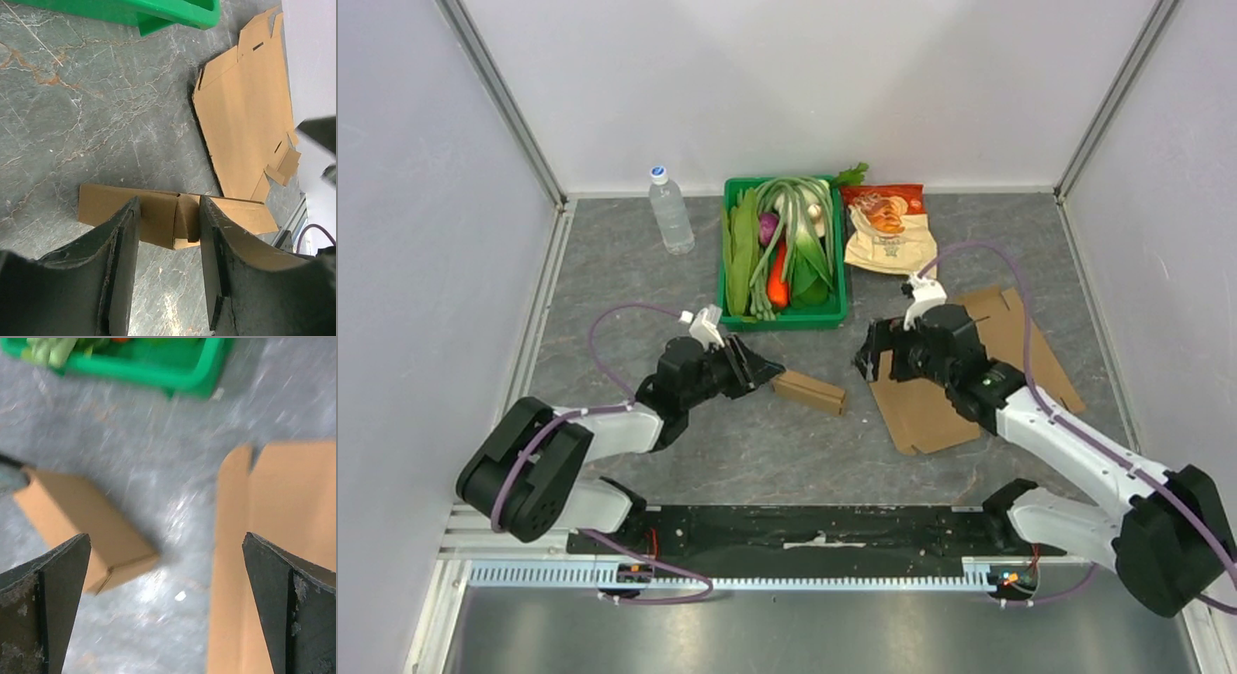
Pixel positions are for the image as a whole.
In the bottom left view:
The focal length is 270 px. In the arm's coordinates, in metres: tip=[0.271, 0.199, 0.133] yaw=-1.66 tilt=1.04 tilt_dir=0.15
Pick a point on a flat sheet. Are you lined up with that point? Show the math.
Flat sheet: at (318, 513)
Where the gripper would land if lowered straight down: (212, 537)
Offset right in the picture ≈ 0.092 m
Offset up in the picture ≈ 0.020 m
Picture right, in the arm's axes = (cos(yaw), sin(yaw)) = (cos(-1.66), sin(-1.66)) = (-0.089, -0.996)
Picture up, in the arm's axes = (-sin(yaw), cos(yaw)) = (0.996, -0.089)
Move = offset right · picture right + offset up · picture up = 0.092 · (-0.089, -0.996) + 0.020 · (0.996, -0.089) = (0.012, -0.093) m
Goal = tip + move = (0.271, 0.199) + (0.012, -0.093) = (0.283, 0.106) m
Distance to move = √(0.012² + (-0.093)²) = 0.094 m
Lined up (within 0.02 m)? 0.094 ≥ 0.02, so no
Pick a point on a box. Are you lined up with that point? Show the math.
Box: at (80, 513)
Where the gripper would land if lowered straight down: (212, 537)
Offset right in the picture ≈ -0.103 m
Offset up in the picture ≈ 0.022 m
Picture right, in the arm's axes = (cos(yaw), sin(yaw)) = (cos(-1.66), sin(-1.66)) = (-0.089, -0.996)
Picture up, in the arm's axes = (-sin(yaw), cos(yaw)) = (0.996, -0.089)
Move = offset right · picture right + offset up · picture up = -0.103 · (-0.089, -0.996) + 0.022 · (0.996, -0.089) = (0.031, 0.101) m
Goal = tip + move = (0.271, 0.199) + (0.031, 0.101) = (0.302, 0.300) m
Distance to move = √(0.031² + 0.101²) = 0.106 m
Lined up (within 0.02 m)? 0.106 ≥ 0.02, so no
